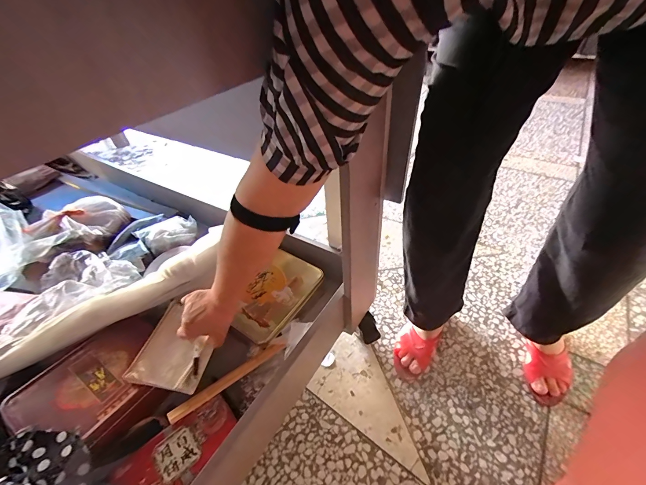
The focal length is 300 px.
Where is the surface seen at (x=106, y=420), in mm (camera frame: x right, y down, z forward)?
(-355, 291, 497)

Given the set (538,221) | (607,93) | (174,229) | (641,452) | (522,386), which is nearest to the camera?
(641,452)

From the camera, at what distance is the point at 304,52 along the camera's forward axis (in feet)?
0.672

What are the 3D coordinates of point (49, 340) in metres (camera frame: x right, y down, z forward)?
(-0.551, 0.197, 0.612)

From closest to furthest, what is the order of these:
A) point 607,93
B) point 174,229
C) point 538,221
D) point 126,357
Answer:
point 607,93, point 126,357, point 174,229, point 538,221

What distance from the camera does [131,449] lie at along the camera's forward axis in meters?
0.516

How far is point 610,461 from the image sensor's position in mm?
239

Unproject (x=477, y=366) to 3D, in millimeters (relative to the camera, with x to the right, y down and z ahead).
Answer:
(372, 299, 732)

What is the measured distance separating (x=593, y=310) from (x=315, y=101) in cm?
66.4

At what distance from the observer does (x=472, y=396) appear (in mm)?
682

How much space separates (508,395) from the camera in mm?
681

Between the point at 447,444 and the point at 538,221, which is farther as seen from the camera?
the point at 538,221

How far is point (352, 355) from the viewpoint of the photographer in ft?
2.537

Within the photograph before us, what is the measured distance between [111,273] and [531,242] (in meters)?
1.272

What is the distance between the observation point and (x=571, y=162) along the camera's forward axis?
1.409 metres

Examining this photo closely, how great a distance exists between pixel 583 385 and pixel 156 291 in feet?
3.206

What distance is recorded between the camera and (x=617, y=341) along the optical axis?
747 millimetres

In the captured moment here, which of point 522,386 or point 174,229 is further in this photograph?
point 174,229

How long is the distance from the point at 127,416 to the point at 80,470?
0.277 feet

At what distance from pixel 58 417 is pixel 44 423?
1.9cm

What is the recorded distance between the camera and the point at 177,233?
86.7 cm

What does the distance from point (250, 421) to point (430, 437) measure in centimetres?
39.9
